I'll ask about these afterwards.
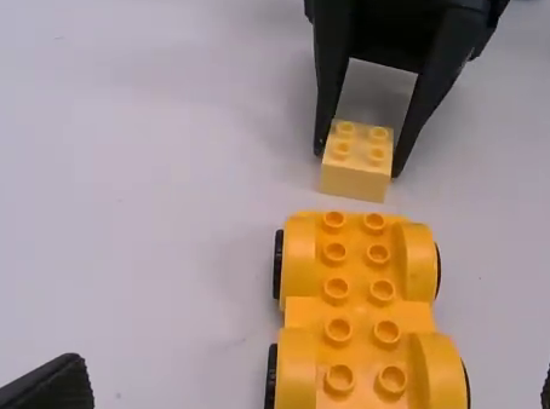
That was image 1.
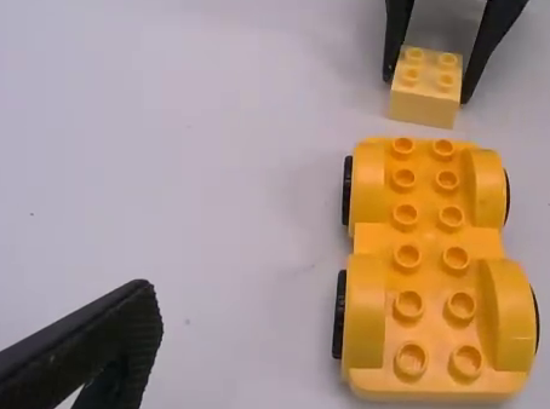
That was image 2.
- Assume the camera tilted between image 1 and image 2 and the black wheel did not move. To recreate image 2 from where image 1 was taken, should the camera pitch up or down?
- Down
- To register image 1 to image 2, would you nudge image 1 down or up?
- Up
